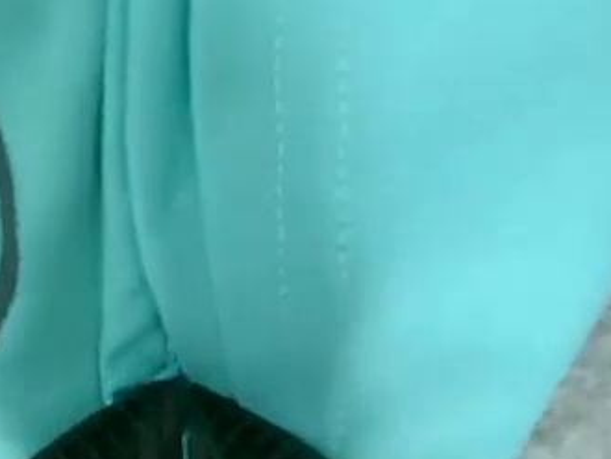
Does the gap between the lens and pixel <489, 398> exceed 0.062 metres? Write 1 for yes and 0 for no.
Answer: 1
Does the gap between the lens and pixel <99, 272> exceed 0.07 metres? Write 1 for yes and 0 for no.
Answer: 1
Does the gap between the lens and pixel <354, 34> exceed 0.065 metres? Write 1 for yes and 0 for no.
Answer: 1
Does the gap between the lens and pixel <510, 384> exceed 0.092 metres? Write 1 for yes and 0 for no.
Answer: 1
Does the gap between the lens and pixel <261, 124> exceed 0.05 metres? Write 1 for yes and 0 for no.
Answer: 1
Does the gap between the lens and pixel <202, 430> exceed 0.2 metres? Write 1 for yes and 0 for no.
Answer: 0
